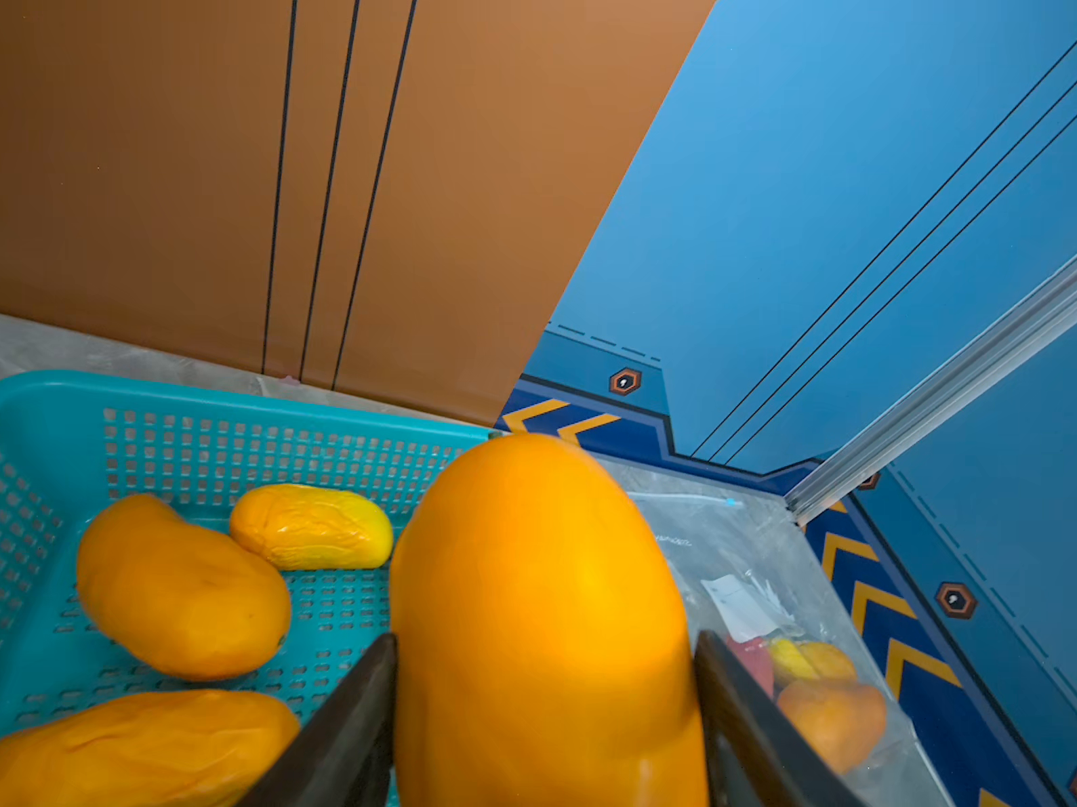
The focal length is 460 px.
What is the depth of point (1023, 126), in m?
0.444
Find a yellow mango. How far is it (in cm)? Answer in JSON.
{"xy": [303, 526], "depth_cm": 34.5}
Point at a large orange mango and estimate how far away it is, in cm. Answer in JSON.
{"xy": [547, 707], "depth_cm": 7.3}
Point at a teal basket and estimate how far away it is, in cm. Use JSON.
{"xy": [59, 442], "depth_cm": 29.6}
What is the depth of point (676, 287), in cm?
51.3
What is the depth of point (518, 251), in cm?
45.7
